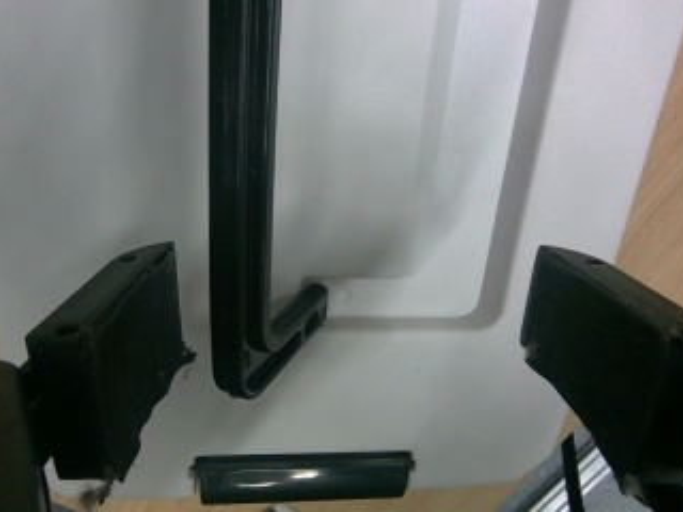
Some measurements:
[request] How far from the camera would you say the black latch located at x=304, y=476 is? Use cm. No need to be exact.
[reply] 15 centimeters
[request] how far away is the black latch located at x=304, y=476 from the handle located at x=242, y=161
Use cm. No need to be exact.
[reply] 11 centimeters
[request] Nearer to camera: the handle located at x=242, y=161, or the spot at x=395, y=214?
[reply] the handle located at x=242, y=161
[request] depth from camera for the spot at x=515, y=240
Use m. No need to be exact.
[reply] 0.14 meters
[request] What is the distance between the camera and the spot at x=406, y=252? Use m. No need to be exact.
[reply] 0.14 meters
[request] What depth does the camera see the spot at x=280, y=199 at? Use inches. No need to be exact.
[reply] 5 inches
